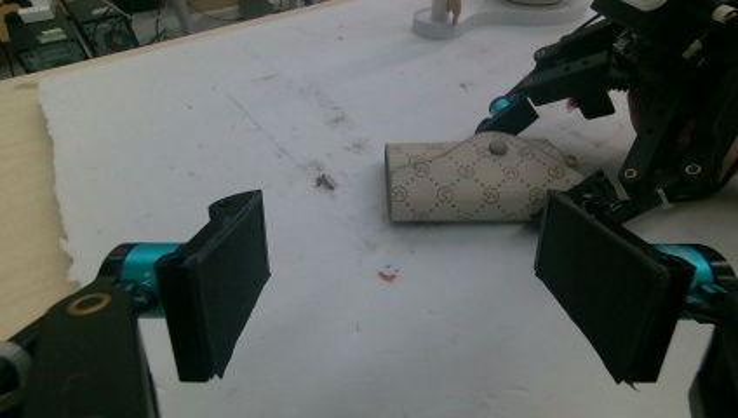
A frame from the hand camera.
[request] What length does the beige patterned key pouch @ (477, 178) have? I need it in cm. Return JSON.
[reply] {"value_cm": 10.5}
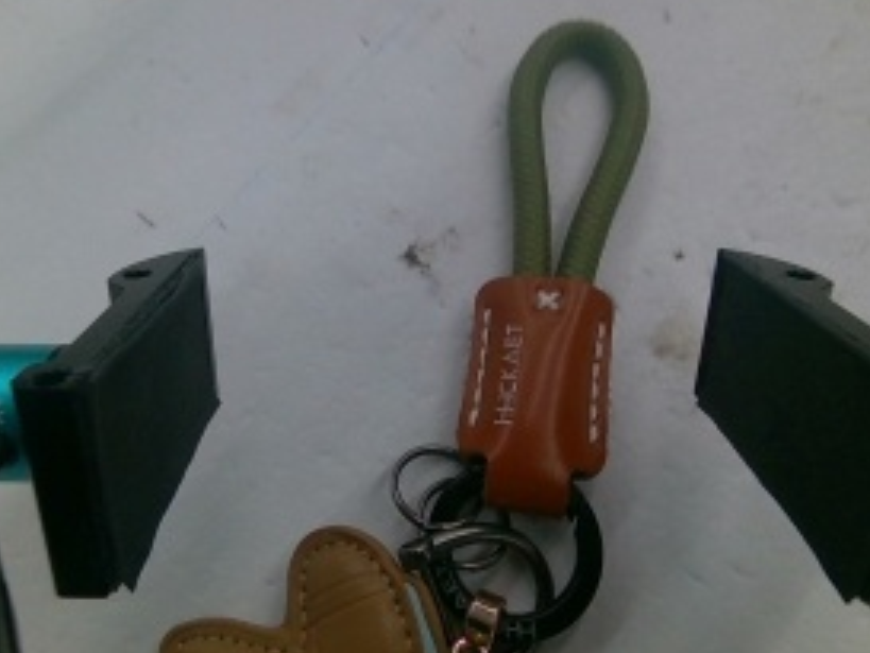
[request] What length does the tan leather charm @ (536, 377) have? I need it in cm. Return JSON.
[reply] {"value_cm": 3.9}
